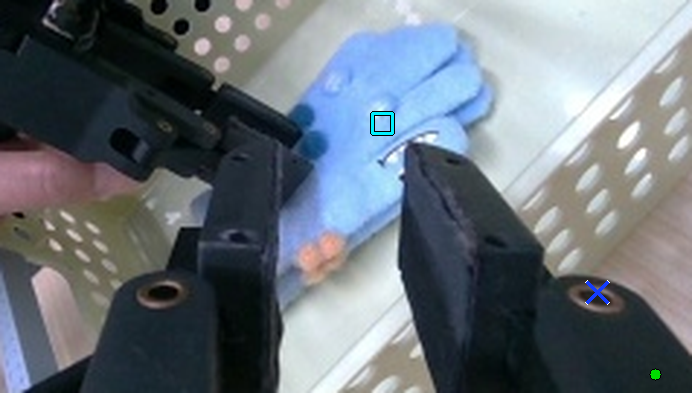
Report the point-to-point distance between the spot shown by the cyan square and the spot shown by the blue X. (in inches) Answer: About 7.1 in
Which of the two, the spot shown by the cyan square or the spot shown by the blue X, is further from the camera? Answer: The spot shown by the cyan square
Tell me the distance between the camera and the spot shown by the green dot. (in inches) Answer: About 2.4 in
